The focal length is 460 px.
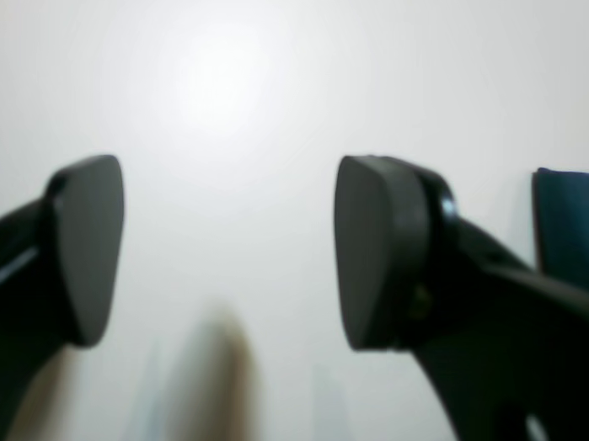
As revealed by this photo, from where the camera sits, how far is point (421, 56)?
0.739 ft

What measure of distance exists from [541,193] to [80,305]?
20.8cm

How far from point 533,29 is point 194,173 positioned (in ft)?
0.641

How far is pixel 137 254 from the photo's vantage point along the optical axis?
0.164 metres

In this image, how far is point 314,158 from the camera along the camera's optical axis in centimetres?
19.6

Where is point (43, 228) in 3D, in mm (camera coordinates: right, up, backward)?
(-43, -1, -73)

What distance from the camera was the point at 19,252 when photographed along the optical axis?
0.070m

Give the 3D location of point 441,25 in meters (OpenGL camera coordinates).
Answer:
(0.070, 0.096, -0.233)

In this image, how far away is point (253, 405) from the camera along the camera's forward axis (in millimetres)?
167

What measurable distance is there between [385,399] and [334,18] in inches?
6.55

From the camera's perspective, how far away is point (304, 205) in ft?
0.623

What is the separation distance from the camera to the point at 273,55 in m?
0.200

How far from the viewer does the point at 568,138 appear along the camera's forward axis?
0.243 metres

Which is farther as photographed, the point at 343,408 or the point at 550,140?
the point at 550,140

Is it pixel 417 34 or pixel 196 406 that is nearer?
pixel 196 406

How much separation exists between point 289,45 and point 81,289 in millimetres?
156

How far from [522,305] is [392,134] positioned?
15.1 cm

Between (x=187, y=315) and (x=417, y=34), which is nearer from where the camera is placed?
(x=187, y=315)

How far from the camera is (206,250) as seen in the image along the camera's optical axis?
0.173 metres

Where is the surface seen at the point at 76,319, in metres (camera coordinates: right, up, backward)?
(-0.041, -0.018, -0.081)
